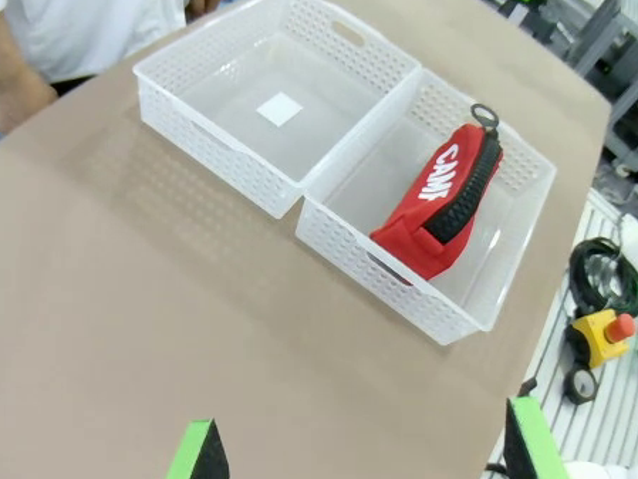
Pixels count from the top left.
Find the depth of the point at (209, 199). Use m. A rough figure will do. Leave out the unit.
0.51
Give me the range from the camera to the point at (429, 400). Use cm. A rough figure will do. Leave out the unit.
47
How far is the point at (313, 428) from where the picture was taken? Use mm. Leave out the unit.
426
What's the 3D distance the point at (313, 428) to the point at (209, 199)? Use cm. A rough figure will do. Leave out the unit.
25
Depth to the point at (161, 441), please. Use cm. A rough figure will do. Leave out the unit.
38
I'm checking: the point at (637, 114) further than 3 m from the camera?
nope
